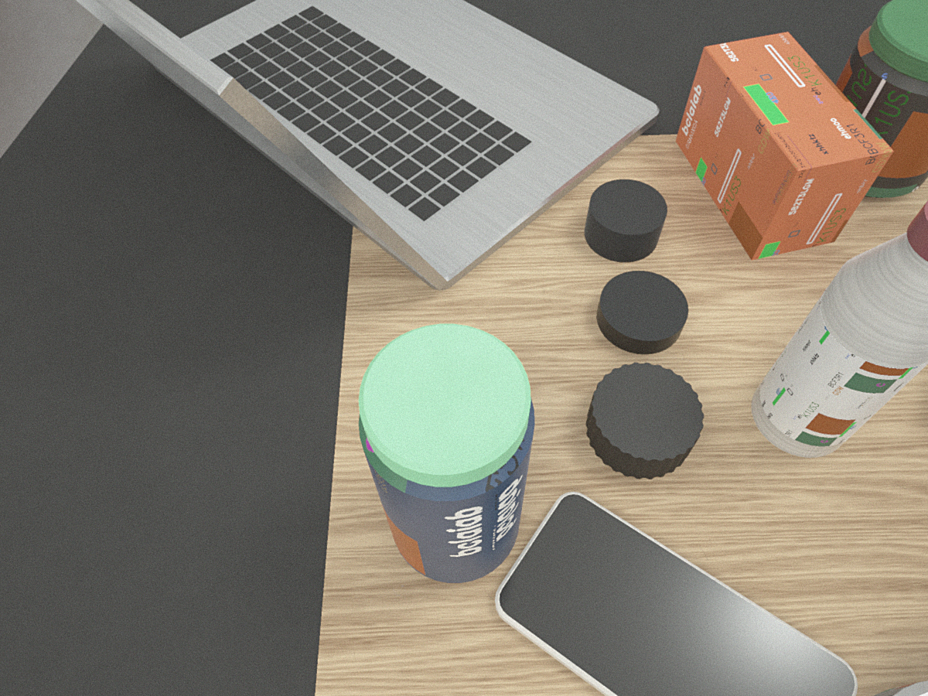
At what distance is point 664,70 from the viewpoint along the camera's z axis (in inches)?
22.56

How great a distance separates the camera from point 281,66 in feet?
1.85

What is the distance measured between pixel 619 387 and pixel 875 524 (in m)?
0.15

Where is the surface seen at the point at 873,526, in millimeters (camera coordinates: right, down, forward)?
(217, 94, 359)

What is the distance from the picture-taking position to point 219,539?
362 millimetres

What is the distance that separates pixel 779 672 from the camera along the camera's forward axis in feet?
1.03

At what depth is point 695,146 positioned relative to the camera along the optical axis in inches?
19.54

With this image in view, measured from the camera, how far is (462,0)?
61.4 centimetres

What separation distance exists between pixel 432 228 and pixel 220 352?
160mm

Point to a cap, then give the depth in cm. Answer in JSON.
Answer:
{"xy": [642, 312], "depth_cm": 41.8}

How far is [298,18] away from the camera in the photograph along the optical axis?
602mm

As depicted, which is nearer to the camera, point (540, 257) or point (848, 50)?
point (540, 257)

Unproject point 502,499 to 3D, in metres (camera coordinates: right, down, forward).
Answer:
(0.015, 0.058, 0.263)

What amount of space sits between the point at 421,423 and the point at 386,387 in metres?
0.02

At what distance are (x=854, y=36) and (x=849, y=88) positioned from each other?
0.645 ft

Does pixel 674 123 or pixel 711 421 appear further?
pixel 674 123

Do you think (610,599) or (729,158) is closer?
(610,599)

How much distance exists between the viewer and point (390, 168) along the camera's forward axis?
0.50 m
